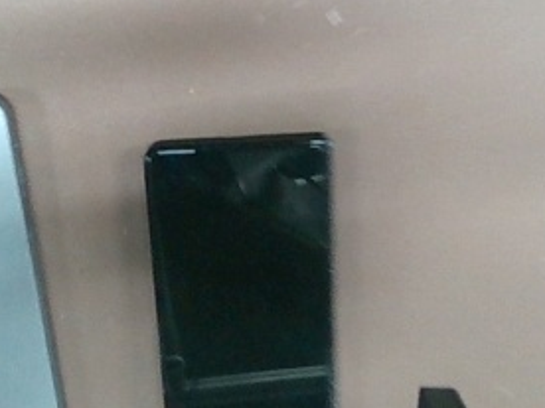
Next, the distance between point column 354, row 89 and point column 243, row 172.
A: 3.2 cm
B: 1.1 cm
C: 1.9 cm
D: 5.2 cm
D

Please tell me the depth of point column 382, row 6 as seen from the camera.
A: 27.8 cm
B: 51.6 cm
A

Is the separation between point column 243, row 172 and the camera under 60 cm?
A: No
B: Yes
B

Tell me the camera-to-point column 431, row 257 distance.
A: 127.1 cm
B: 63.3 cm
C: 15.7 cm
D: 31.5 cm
D

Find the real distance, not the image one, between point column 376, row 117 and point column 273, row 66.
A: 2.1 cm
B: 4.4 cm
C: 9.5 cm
B

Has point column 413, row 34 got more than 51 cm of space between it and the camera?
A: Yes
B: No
B

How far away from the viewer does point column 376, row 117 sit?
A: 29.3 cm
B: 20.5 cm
A

